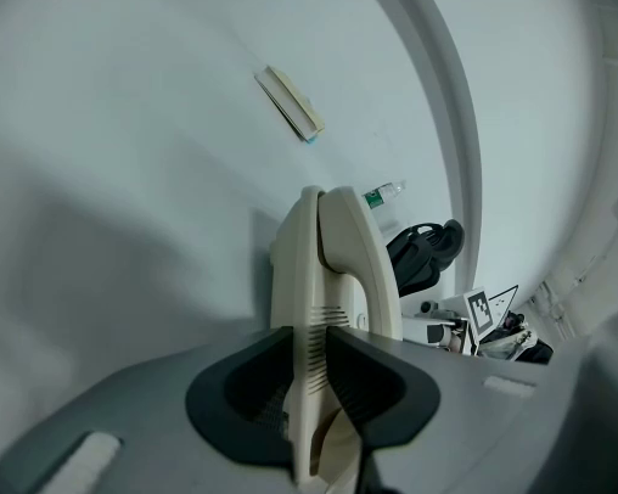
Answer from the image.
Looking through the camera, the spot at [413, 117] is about 741 millimeters away.
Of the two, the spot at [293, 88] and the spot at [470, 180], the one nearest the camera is the spot at [293, 88].
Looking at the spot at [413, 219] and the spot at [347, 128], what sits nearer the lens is the spot at [347, 128].
